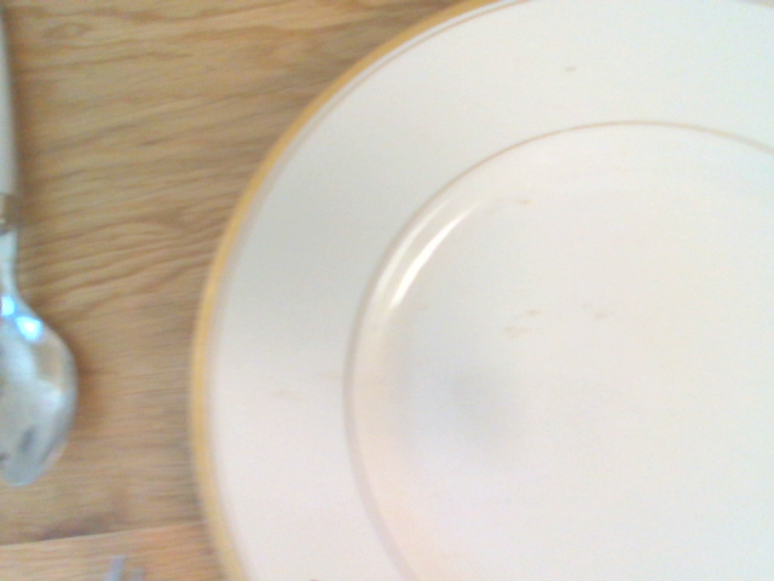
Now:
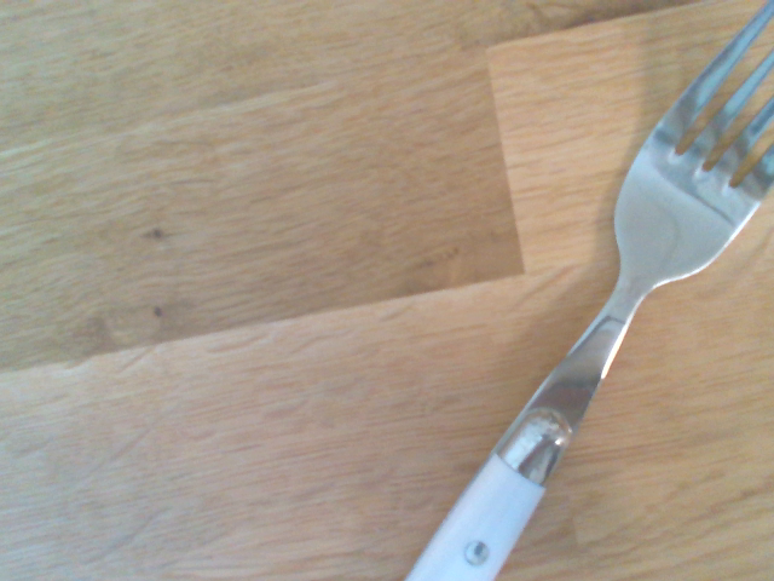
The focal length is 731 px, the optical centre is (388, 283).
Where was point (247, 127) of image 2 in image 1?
out of view
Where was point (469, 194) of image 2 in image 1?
out of view
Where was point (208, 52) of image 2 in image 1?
out of view
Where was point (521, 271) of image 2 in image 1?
out of view
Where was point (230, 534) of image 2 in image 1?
out of view
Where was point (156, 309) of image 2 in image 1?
out of view
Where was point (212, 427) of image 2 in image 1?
out of view
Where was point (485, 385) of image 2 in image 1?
out of view
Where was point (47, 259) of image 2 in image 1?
out of view
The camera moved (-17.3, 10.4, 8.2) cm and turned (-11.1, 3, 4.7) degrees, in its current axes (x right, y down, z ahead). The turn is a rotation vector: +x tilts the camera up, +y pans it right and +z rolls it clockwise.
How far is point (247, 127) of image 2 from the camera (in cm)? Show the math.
Same point in image 1: out of view, so can't triangulate
Estimated depth ≈ 17.1 cm
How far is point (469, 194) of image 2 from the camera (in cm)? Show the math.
Same point in image 1: out of view, so can't triangulate
Estimated depth ≈ 16.9 cm
